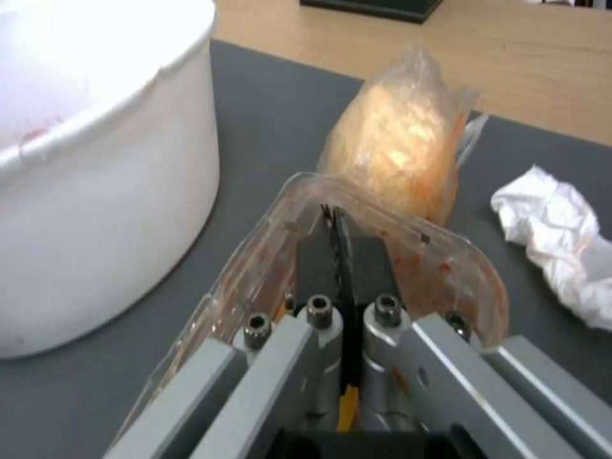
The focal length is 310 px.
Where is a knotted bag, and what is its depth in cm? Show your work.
Pixel: (398, 137)
Endpoints: (351, 100), (457, 159)
Apparent span = sqrt((457 - 351)**2 + (159 - 100)**2) = 121 px
Actual span ~ 6.6 cm
Depth = focal length * actual span / apparent span = 310 * 6.6 / 121 = 16.9 cm
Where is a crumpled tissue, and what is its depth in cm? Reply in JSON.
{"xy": [557, 226], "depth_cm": 16.4}
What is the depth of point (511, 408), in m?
0.061
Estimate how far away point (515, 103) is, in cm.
27.8
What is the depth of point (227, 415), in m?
0.061
